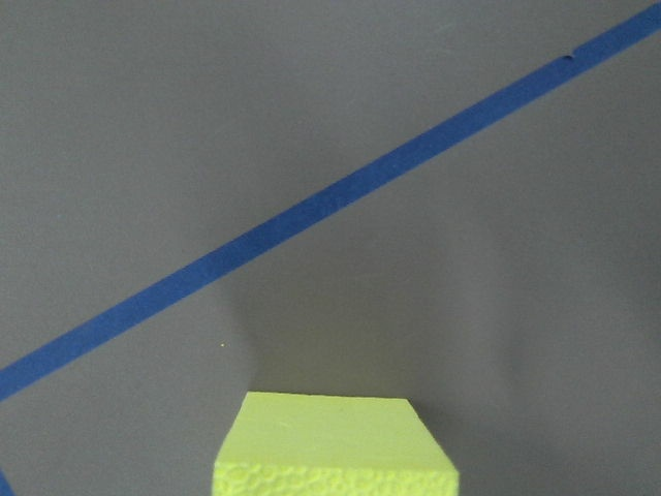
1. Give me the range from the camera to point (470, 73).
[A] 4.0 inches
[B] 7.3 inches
[B] 7.3 inches
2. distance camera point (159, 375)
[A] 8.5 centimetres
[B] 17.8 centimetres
[B] 17.8 centimetres
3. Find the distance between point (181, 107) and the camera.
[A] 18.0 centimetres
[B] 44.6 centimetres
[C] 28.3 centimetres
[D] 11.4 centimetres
[A] 18.0 centimetres
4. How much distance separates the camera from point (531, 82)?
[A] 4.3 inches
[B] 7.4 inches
[B] 7.4 inches
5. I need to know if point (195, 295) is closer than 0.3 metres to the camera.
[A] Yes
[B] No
[A] Yes
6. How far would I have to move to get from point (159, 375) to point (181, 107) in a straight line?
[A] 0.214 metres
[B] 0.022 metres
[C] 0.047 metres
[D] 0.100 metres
[D] 0.100 metres
